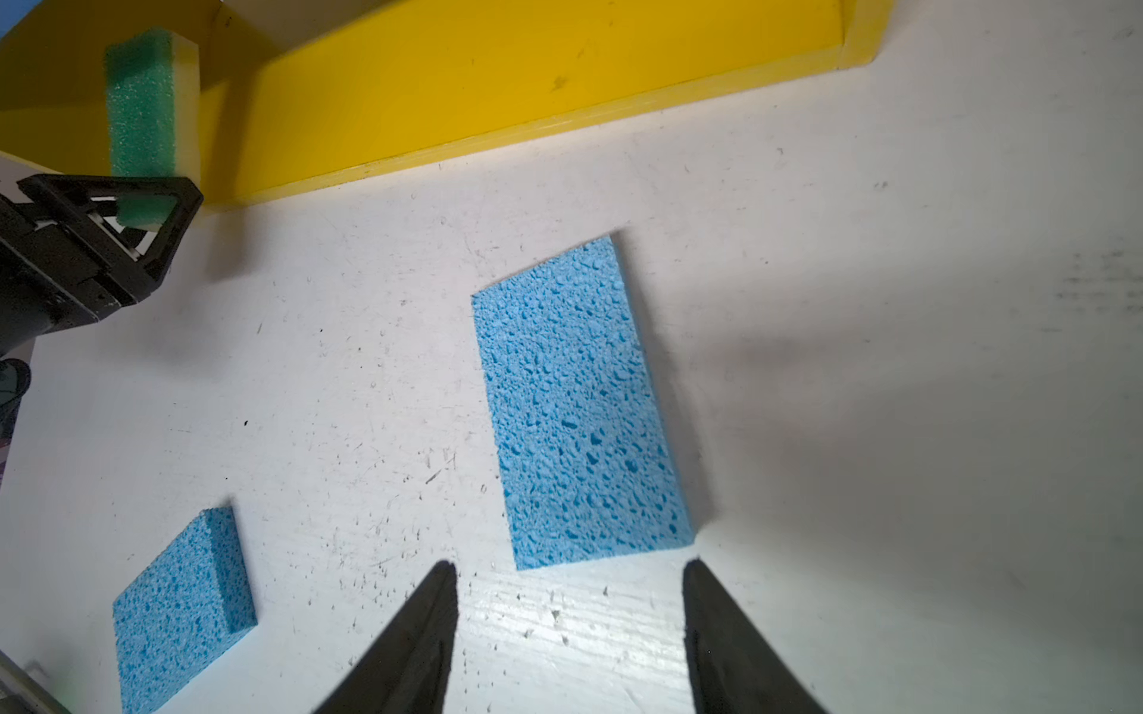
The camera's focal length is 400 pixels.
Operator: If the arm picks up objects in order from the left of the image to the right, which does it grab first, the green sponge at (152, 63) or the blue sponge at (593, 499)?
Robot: the green sponge
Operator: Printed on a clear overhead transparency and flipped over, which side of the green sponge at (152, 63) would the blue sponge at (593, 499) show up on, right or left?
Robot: left
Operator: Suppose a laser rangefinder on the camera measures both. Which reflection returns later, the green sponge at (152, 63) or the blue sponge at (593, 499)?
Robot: the green sponge
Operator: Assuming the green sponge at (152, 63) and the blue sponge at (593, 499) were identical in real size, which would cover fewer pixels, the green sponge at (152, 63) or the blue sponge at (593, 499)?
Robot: the green sponge
